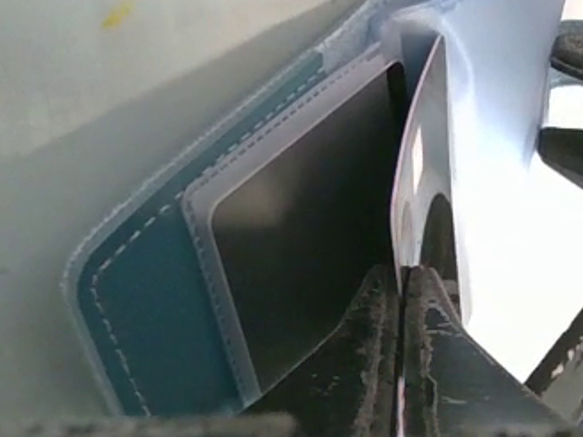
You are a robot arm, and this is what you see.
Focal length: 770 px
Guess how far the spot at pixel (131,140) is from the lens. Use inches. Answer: 4.4 inches
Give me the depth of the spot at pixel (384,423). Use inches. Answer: 3.1 inches
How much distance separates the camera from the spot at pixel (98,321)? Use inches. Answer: 4.3 inches
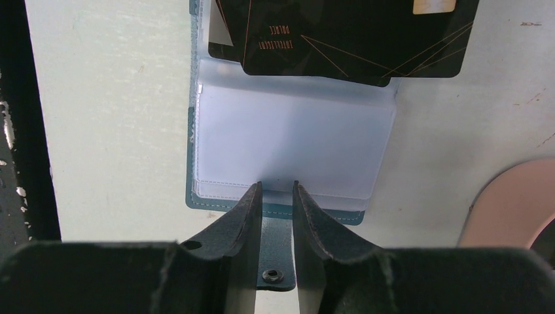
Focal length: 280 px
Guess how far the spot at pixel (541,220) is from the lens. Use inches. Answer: 5.1 inches
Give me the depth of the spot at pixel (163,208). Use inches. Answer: 6.4 inches
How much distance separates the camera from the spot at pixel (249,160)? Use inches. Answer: 5.7 inches
